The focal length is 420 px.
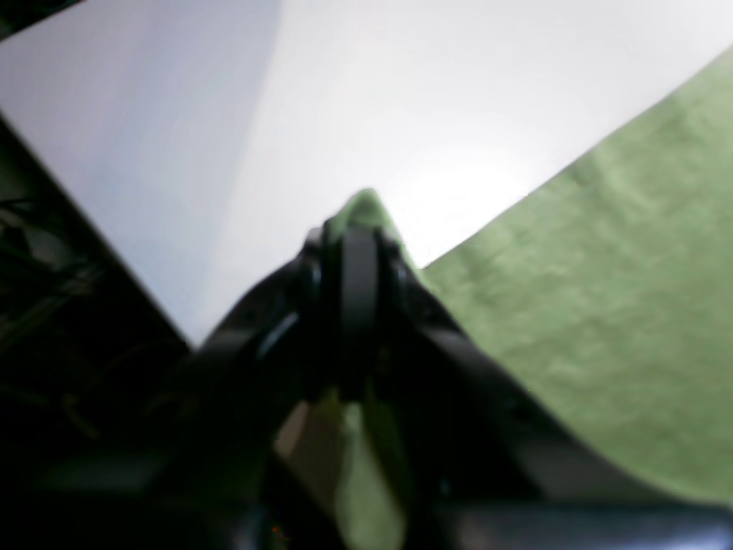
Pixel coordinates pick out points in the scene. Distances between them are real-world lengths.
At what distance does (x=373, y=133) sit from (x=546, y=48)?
5.31 inches

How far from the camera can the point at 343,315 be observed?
0.097 meters

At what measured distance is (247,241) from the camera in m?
0.192

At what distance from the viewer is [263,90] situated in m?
0.219

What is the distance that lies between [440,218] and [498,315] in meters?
0.056

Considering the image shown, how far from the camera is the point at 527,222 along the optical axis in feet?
0.739

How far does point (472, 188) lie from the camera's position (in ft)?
0.738

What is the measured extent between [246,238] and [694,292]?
23.9cm

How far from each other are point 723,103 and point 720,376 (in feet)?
0.590

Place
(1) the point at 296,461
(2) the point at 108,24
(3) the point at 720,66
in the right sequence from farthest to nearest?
(3) the point at 720,66 > (2) the point at 108,24 > (1) the point at 296,461

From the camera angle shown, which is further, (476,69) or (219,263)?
(476,69)

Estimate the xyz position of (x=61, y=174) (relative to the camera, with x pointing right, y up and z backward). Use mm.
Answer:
(-143, 47, -184)

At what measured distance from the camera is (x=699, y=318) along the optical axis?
23.0 cm

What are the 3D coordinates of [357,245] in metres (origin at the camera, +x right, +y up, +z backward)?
(-0.002, 0.007, -0.106)

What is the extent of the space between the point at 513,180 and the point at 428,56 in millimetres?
90

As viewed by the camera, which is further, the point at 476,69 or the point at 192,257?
the point at 476,69

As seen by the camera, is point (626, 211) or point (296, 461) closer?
point (296, 461)

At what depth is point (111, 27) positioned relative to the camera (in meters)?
0.215

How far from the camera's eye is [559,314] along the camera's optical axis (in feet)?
0.700

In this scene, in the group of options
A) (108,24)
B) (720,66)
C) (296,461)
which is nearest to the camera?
(296,461)

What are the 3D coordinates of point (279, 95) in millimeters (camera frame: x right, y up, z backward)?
(-47, 96, -220)

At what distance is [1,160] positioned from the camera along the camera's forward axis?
91.5 centimetres

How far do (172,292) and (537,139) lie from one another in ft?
0.697
